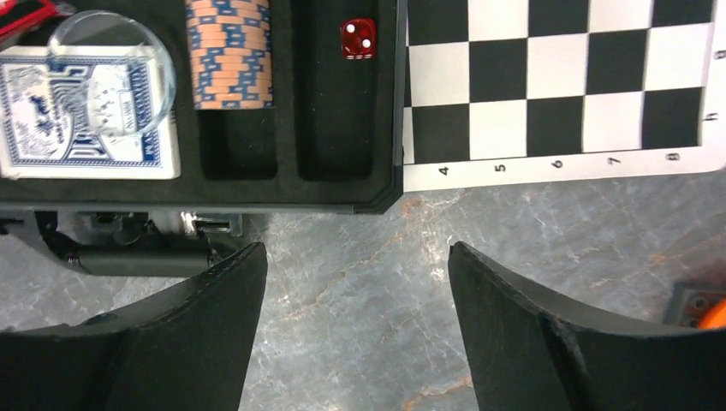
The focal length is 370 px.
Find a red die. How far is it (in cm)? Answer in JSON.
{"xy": [359, 27], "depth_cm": 18.7}
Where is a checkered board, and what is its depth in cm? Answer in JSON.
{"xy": [566, 89], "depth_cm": 23.5}
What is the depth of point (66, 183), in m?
0.201
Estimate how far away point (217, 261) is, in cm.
24.3
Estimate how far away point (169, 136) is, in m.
0.190
